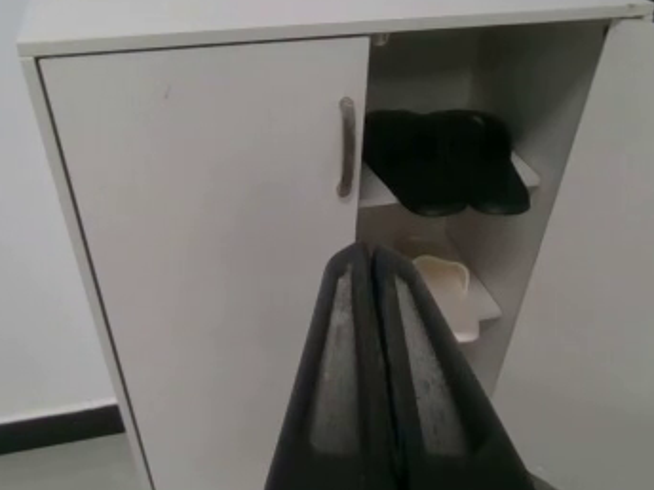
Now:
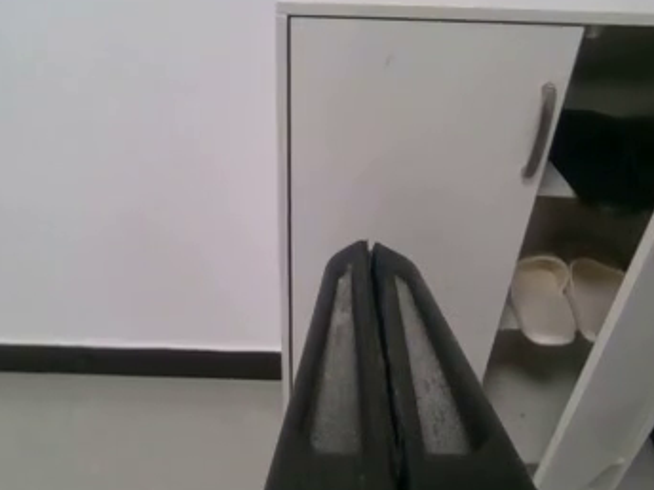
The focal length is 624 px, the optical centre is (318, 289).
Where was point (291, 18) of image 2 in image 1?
[40, 59]
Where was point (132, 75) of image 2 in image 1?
out of view
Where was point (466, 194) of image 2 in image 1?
[284, 222]
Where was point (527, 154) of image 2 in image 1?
[338, 172]
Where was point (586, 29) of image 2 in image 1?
[372, 38]
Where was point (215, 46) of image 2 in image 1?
out of view
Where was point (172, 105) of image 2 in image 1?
out of view
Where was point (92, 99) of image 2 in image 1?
out of view
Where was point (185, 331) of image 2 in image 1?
[21, 400]
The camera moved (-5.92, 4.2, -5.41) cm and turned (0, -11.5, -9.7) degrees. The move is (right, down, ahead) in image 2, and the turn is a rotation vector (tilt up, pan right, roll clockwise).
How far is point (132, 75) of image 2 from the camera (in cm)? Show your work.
Same point in image 1: out of view, so can't triangulate
Depth ≈ 90.6 cm
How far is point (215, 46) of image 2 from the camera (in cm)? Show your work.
Same point in image 1: out of view, so can't triangulate
Depth ≈ 87.8 cm
